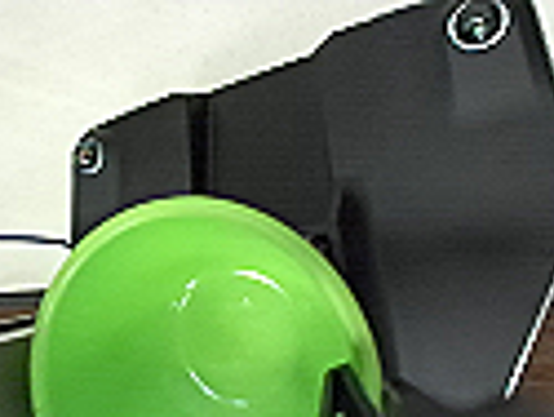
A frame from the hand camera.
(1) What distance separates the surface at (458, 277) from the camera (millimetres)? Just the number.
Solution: 357
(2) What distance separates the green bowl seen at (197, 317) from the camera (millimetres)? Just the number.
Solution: 177
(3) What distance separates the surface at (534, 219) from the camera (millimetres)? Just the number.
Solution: 339
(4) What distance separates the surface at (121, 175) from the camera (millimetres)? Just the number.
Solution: 587
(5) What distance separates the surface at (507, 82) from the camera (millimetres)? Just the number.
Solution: 370
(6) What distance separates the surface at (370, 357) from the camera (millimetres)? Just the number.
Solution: 142
